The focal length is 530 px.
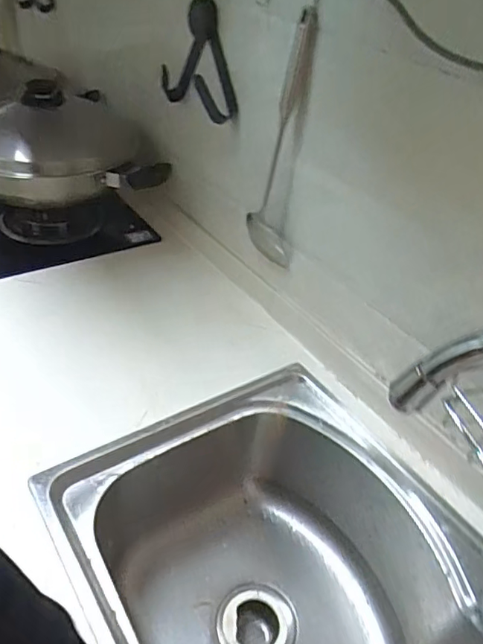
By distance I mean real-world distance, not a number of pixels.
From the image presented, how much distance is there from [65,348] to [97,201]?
0.952 feet

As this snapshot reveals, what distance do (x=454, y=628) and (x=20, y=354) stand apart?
840 millimetres

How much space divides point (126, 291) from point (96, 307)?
2.61 inches

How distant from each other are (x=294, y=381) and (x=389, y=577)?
0.29 m

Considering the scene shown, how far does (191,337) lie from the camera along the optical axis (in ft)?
3.36

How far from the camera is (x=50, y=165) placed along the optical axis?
88.2 centimetres

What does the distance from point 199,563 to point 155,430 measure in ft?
0.75

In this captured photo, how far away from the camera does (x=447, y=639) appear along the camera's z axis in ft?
2.09

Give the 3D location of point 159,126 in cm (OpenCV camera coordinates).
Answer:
(-16.1, -38.4, 103.5)

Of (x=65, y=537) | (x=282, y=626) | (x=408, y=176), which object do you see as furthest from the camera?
(x=282, y=626)

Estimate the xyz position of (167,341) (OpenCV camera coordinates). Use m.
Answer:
(-0.146, 0.038, 1.036)

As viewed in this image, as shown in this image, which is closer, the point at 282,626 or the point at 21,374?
the point at 282,626

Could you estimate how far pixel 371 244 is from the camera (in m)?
0.73

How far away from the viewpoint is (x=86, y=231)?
1.07 metres

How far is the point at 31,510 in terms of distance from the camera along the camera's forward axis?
1.04 m

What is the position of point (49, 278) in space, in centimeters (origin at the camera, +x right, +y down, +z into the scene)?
(-35.0, -8.0, 95.7)

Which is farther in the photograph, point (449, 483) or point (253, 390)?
point (253, 390)

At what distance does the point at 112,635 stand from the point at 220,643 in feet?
0.75

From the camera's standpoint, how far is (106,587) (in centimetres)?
55.7

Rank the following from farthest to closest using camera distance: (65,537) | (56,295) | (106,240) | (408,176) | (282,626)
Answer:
1. (106,240)
2. (56,295)
3. (282,626)
4. (408,176)
5. (65,537)

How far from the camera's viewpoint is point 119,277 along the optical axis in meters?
0.99

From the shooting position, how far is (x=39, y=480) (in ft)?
2.02

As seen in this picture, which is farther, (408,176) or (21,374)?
(21,374)
